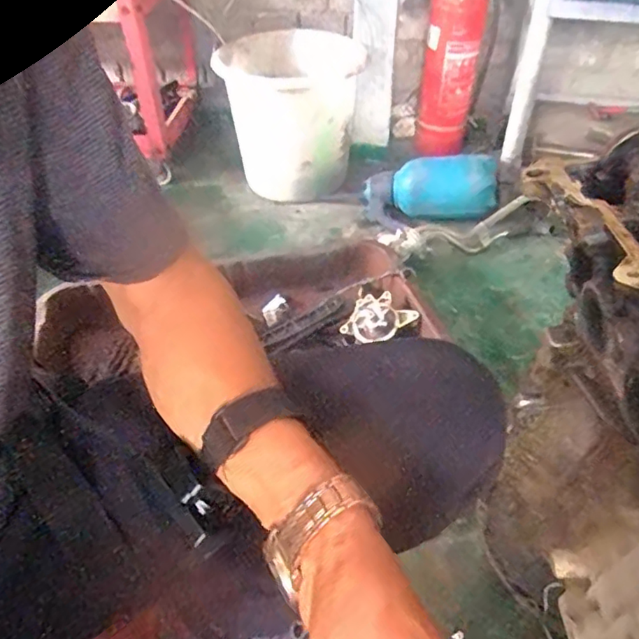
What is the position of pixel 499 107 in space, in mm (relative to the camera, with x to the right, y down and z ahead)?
(420, -495, 1304)

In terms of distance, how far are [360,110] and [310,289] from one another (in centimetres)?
56.3

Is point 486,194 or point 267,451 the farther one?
point 486,194

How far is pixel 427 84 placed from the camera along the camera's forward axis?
1.450 meters

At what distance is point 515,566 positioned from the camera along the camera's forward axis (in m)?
0.652

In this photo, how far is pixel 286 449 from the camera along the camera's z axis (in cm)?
30.3

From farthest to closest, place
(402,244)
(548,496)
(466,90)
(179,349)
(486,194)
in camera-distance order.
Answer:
(466,90)
(486,194)
(402,244)
(548,496)
(179,349)

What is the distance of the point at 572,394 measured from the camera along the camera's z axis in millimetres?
476

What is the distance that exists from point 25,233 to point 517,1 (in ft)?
4.040

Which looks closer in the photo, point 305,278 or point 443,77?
point 305,278

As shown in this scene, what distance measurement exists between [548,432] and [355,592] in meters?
0.337

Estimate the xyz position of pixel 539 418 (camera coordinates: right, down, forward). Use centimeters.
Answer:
(20.4, 9.2, 51.9)

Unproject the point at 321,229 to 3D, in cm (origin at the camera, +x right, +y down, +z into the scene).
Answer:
(0.6, -20.5, 127.5)

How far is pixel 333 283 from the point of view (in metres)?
1.067

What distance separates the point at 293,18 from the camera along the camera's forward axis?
4.733ft

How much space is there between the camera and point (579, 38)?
140.3 centimetres

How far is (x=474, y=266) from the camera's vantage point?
1139 millimetres

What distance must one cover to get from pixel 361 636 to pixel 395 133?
4.857 ft

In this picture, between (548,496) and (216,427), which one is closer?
(216,427)

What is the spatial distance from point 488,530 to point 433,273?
0.568 m

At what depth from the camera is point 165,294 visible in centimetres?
36.0

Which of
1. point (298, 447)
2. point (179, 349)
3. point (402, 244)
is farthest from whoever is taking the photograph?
point (402, 244)

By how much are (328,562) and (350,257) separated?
0.831 metres
